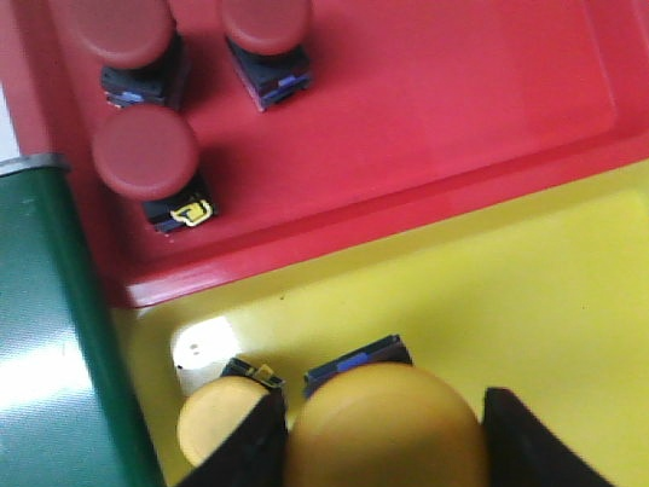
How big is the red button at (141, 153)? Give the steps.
Actual size ≈ 3.8 cm
Endpoints: (96, 169), (194, 136)
Size in the image = √((194 - 96)² + (169 - 136)²) = 103 px
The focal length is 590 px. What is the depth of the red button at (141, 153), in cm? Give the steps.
Distance = focal length × actual size / size in the image = 590 × 3.8 / 103 = 21.8 cm
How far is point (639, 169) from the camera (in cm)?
33.6
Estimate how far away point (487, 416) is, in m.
0.10
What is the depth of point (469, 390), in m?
0.33
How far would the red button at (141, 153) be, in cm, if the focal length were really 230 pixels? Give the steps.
Distance = focal length × actual size / size in the image = 230 × 3.8 / 103 = 8.5 cm
